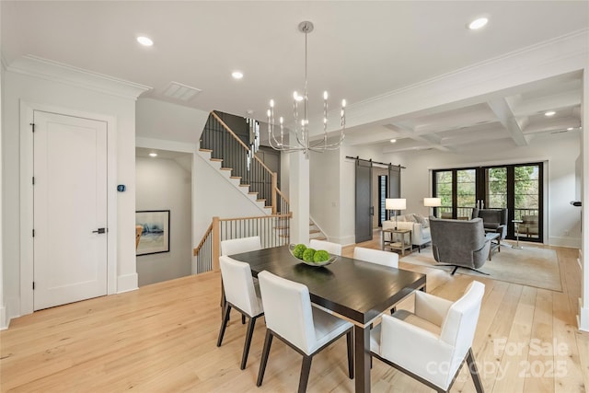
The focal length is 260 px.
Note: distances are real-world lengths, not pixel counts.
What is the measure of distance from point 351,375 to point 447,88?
3.35 metres

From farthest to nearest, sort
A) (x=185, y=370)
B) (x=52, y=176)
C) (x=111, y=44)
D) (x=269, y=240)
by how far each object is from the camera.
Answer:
1. (x=269, y=240)
2. (x=52, y=176)
3. (x=111, y=44)
4. (x=185, y=370)

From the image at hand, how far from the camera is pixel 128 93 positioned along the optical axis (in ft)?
11.7

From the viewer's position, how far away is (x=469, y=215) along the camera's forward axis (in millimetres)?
8211

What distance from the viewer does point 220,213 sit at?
6.19 meters

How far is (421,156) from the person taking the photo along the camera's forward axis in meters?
9.20

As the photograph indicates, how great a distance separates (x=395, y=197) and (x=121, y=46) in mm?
8258

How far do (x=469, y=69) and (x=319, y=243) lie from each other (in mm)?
2675

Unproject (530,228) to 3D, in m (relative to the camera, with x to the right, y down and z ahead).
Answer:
(6.56, 0.89, 7.23)

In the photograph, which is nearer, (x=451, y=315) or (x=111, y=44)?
(x=451, y=315)

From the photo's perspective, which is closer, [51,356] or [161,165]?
[51,356]

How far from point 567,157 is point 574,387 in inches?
288

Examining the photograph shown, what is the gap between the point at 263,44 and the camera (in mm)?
2598

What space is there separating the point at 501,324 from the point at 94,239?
4786mm

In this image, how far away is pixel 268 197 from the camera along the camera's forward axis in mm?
7676

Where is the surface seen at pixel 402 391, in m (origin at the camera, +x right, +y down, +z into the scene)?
(0.74, 1.34, 1.79)

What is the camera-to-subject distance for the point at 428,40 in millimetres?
2516

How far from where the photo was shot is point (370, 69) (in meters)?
3.08

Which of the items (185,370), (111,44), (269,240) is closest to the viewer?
(185,370)

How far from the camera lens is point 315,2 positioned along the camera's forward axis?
80.0 inches

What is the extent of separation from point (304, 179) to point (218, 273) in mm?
2473

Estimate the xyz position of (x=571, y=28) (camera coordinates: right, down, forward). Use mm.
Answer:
(2508, -1514, 2354)

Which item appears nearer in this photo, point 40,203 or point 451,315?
point 451,315
